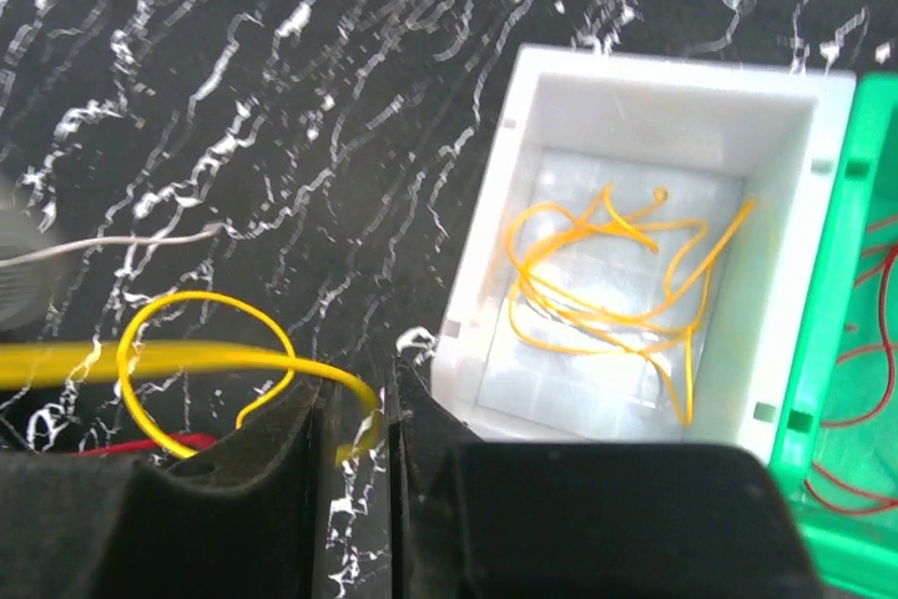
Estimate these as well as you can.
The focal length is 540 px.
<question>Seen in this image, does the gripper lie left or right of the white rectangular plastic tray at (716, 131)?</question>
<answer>left</answer>
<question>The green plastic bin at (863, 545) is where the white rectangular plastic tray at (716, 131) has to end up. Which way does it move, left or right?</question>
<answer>right</answer>
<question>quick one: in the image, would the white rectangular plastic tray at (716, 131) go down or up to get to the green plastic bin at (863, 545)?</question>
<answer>down</answer>
